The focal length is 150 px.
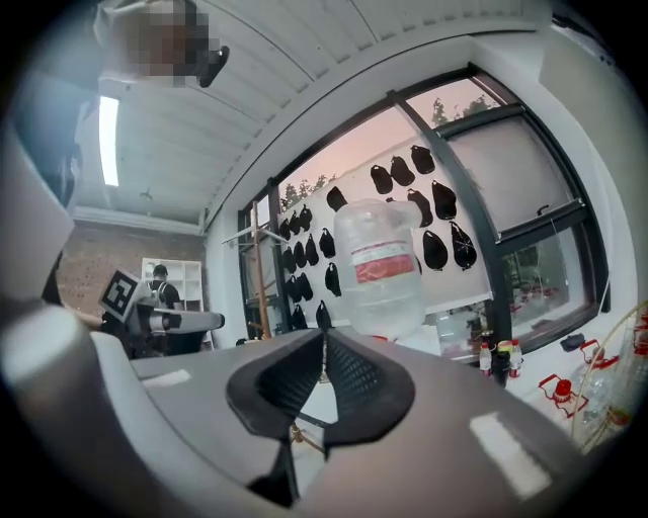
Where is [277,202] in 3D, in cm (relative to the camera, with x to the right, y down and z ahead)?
(-61.6, -64.8, 181.1)

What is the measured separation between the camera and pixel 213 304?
224.6 cm

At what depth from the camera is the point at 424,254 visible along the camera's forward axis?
88.1 centimetres

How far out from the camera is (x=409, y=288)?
411mm

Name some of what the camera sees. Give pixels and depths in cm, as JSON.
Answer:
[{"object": "bottle", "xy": [379, 267], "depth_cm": 42.4}]

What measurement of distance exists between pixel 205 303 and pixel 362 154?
11.092ft

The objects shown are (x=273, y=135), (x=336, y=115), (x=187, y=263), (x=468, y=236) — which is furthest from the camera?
(x=187, y=263)

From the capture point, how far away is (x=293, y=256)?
1564 mm

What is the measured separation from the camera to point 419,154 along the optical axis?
0.898 m

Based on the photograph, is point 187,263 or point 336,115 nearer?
point 336,115

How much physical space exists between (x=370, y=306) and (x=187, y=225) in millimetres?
3353

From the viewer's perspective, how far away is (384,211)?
45.0 cm

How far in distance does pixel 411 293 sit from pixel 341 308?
87.3 cm

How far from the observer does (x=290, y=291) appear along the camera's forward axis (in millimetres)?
1525

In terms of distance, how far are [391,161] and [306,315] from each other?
1539 millimetres

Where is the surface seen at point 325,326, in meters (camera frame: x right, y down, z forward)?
(-0.016, 0.620, 1.257)

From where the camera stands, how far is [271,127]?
4.486 ft

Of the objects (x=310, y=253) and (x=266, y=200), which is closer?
(x=310, y=253)
